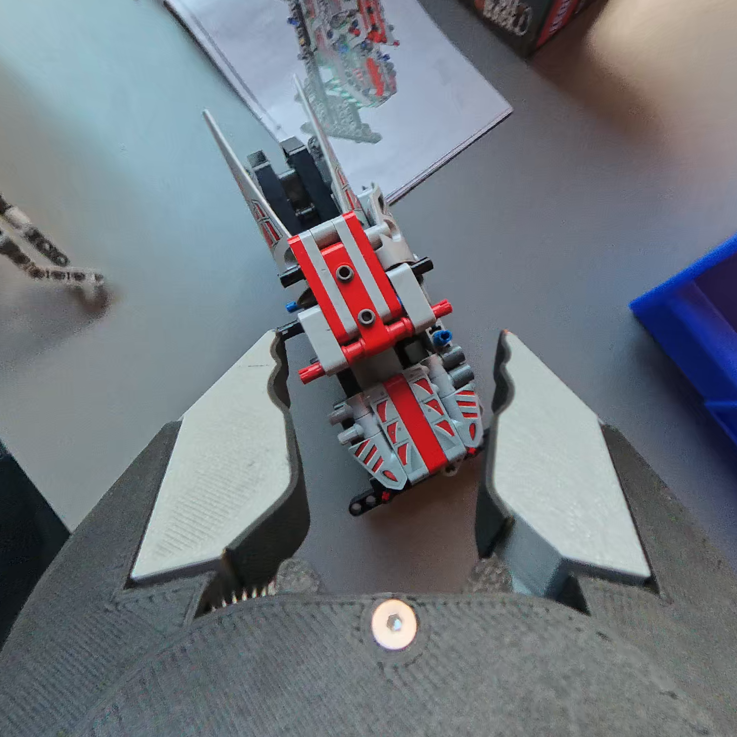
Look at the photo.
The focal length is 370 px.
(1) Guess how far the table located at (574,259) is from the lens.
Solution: Roughly 21.4 cm.
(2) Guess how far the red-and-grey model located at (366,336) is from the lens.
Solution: Roughly 12.4 cm.
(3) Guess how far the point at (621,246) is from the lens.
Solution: Roughly 21.4 cm.
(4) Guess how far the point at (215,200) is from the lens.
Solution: Roughly 22.9 cm.
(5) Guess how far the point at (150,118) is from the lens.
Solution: Roughly 23.7 cm.
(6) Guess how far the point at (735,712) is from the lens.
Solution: Roughly 4.3 cm.
